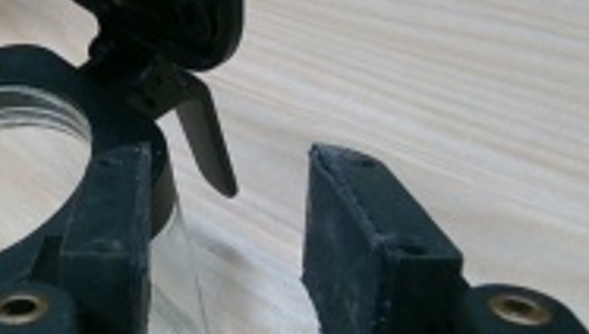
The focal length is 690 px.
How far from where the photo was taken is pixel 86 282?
7.0 cm

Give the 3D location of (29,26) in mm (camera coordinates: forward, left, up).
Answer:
(324, 132, 70)

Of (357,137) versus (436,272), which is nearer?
(436,272)

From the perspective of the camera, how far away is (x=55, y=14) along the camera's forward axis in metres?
0.33

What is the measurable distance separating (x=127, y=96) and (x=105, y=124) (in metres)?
0.01

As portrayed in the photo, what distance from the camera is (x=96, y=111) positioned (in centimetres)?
14.9

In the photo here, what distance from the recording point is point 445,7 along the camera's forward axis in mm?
315

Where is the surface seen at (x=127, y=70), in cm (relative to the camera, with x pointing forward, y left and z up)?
(15.9, 4.0, 2.3)

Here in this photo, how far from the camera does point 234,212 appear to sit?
23.5 cm

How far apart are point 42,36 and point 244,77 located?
0.354 ft

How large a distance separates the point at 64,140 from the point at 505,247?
16.3 centimetres

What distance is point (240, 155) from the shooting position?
0.25 metres

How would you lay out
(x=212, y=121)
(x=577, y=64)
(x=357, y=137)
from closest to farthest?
1. (x=212, y=121)
2. (x=357, y=137)
3. (x=577, y=64)

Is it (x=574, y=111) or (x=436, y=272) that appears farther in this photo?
(x=574, y=111)

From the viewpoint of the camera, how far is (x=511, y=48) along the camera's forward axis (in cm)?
29.2

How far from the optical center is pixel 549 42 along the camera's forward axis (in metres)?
0.29

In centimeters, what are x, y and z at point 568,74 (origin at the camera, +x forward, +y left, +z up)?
(27.9, -10.1, 3.5)

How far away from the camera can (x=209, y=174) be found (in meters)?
0.21

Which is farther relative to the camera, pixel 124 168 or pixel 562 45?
pixel 562 45

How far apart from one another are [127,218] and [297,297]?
13.8 cm

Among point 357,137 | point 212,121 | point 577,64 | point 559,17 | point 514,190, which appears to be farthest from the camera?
point 559,17

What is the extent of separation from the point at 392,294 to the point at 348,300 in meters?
0.01
